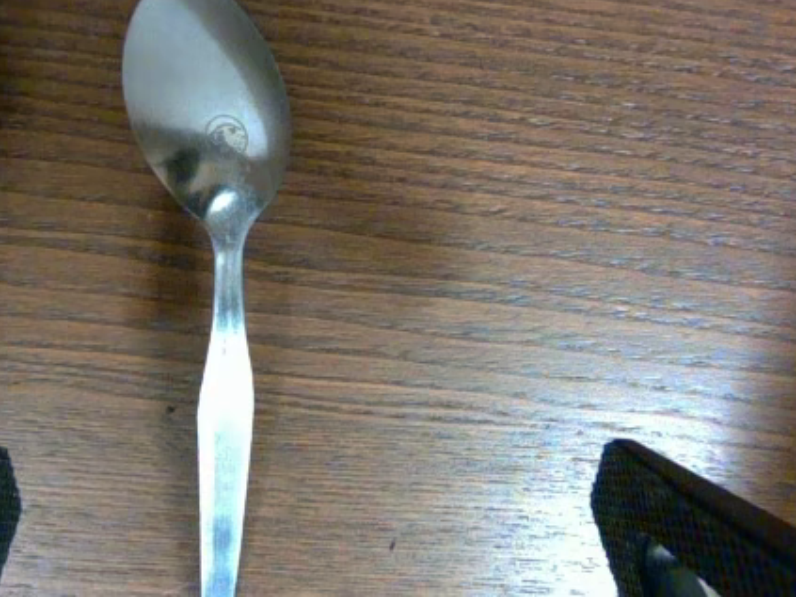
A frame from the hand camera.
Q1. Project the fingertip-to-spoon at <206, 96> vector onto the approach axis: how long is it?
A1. 31 millimeters

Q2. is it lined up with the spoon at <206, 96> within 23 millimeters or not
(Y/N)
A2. N

